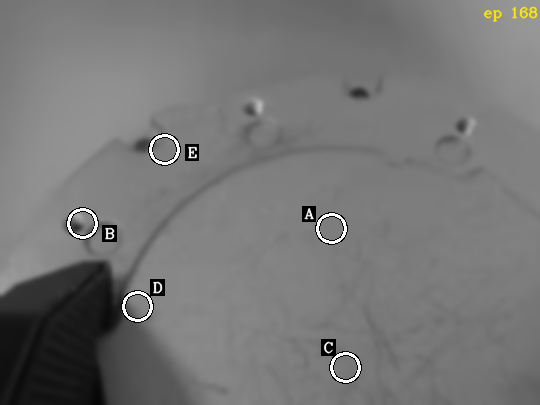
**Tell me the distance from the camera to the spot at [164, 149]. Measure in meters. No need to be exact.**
0.11

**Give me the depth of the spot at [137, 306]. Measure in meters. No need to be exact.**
0.09

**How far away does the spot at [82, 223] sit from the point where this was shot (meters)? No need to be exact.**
0.10

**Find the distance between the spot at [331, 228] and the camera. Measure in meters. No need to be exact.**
0.10

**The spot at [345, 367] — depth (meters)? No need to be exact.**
0.09

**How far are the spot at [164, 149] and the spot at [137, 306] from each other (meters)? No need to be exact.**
0.02

